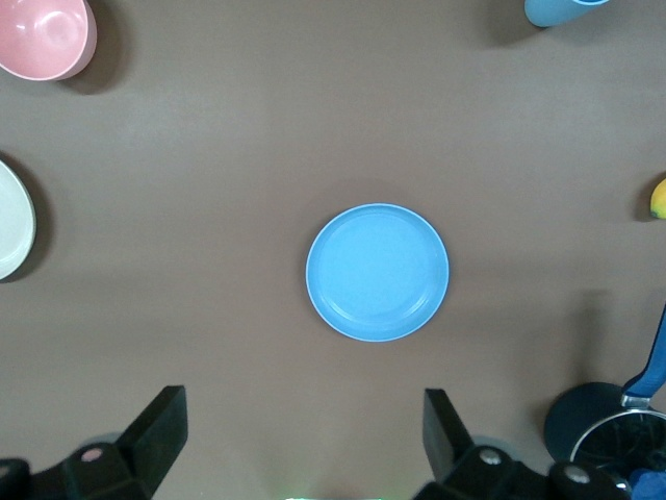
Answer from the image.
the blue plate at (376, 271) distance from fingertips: 42.4 cm.
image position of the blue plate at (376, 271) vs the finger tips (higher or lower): Higher.
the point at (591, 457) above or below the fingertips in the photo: Below.
